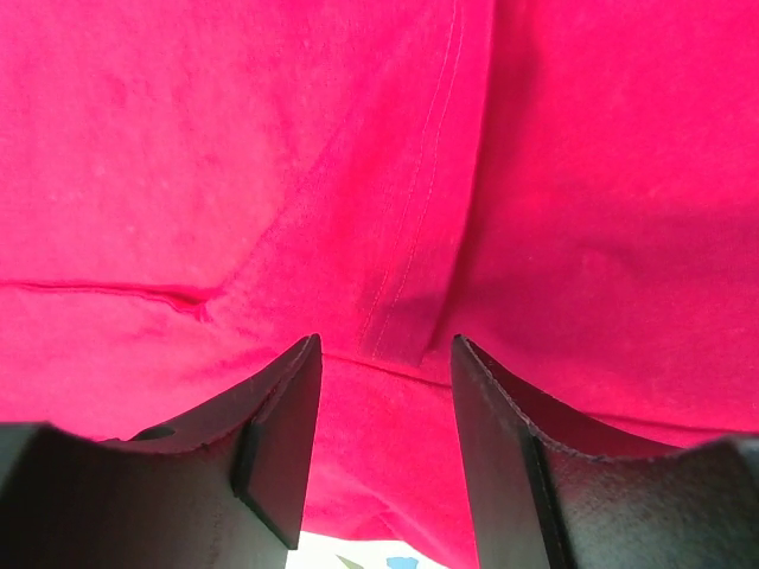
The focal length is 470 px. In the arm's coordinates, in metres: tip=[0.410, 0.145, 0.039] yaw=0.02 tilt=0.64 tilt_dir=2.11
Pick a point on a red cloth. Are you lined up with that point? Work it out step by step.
Red cloth: pixel (235, 178)
Where the gripper would land if lowered vertically: (405, 324)
Gap right in the image: about -0.067 m
Gap up in the image: about 0.049 m
Image right, in the arm's axes = (cos(yaw), sin(yaw)) = (cos(0.02), sin(0.02)) = (1.000, 0.020)
Image up, in the arm's axes = (-sin(yaw), cos(yaw)) = (-0.020, 1.000)
Move = gap right * image right + gap up * image up = -0.067 * (1.000, 0.020) + 0.049 * (-0.020, 1.000) = (-0.068, 0.048) m
Target = tip + move = (0.410, 0.145) + (-0.068, 0.048) = (0.342, 0.193) m
Length of the move = sqrt((-0.068)^2 + 0.048^2) = 0.083 m
Lined up (within 0.02 m)? 0.083 >= 0.02, so no
